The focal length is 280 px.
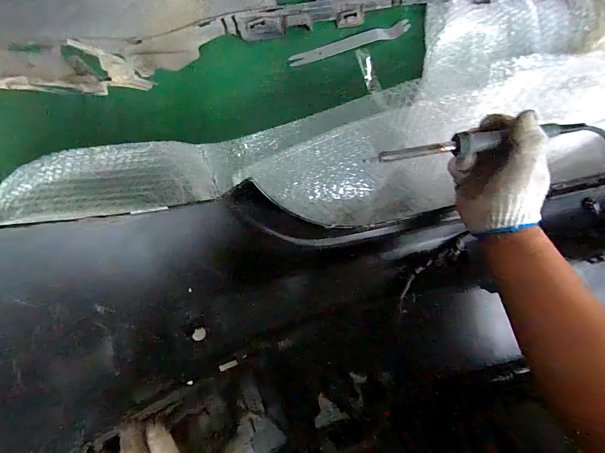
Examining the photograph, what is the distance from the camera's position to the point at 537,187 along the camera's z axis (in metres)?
0.294

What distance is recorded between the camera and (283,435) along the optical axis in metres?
0.417

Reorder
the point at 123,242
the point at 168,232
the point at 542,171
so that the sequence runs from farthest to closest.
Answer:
the point at 168,232 → the point at 123,242 → the point at 542,171

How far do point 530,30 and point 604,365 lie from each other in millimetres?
535

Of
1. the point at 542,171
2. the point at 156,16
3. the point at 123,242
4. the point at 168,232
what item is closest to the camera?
the point at 542,171

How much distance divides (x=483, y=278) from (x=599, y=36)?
1.561ft

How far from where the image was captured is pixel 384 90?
0.479 metres

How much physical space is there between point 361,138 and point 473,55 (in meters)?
0.311

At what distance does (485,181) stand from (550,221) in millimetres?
358

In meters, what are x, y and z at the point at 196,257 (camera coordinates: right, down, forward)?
(-0.156, 0.045, 0.411)

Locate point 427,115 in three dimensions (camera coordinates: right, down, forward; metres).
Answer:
(0.186, -0.165, 0.416)

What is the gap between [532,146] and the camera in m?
0.287

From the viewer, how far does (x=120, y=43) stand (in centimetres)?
38.1

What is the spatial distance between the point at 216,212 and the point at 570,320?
0.457 m

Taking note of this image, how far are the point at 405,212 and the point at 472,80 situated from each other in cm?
20.7

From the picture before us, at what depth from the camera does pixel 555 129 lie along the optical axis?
311 mm

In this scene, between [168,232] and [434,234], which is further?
[434,234]

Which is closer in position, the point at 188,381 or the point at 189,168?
the point at 188,381

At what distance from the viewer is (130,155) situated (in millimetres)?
488

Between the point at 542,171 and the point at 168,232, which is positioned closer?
the point at 542,171

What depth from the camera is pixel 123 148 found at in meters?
0.484

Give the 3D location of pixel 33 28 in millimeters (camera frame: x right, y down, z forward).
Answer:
(-312, -230, 324)

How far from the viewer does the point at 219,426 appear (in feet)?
1.198
